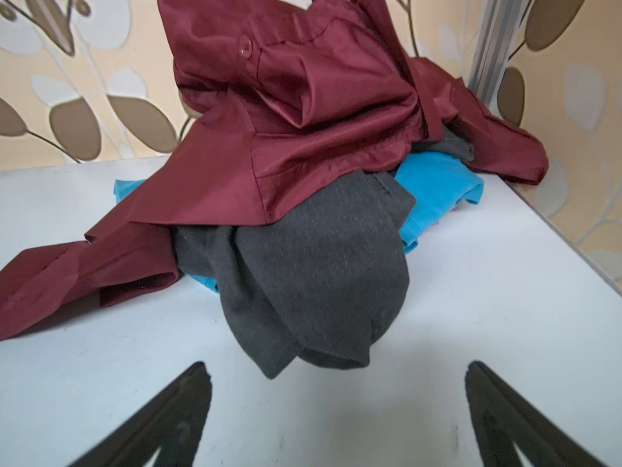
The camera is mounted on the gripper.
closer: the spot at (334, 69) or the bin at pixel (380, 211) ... Not visible.
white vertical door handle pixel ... White vertical door handle not visible.
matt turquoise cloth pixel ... (437, 190)
